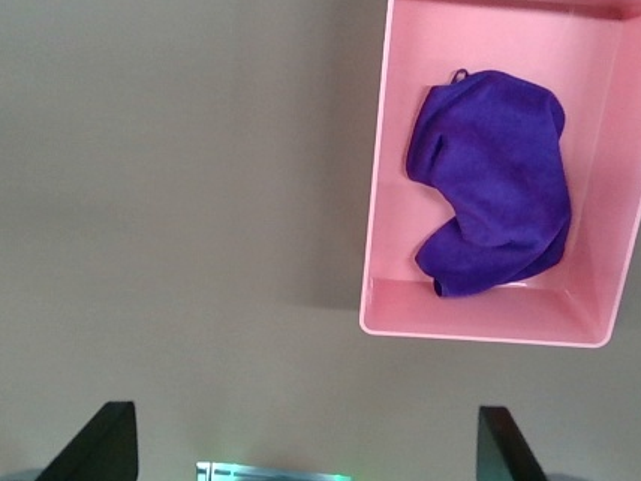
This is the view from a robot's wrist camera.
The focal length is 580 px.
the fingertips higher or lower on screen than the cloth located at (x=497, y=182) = lower
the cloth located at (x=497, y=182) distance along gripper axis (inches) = 16.4
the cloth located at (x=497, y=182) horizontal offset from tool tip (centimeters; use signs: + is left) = -16.0
